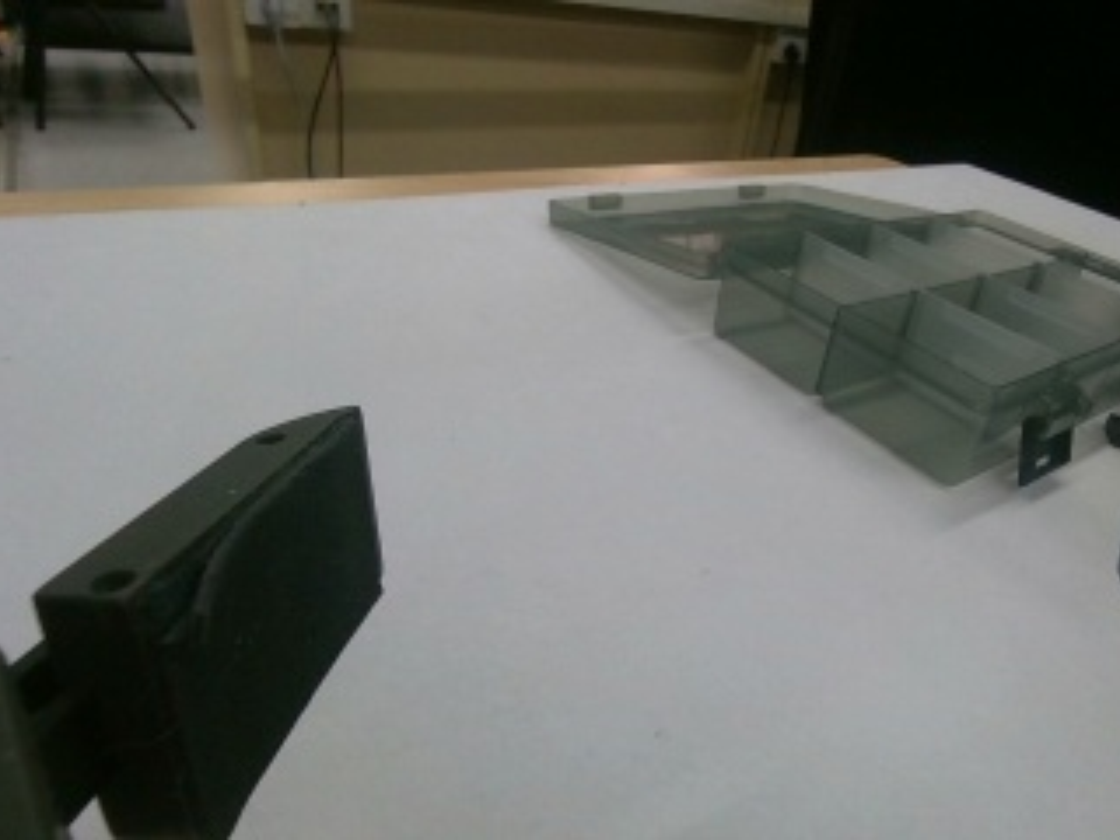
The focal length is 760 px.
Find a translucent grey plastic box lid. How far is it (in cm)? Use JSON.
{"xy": [971, 334], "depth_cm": 28.4}
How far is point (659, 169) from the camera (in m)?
0.639
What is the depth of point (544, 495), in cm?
22.5
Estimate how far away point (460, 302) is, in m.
0.324
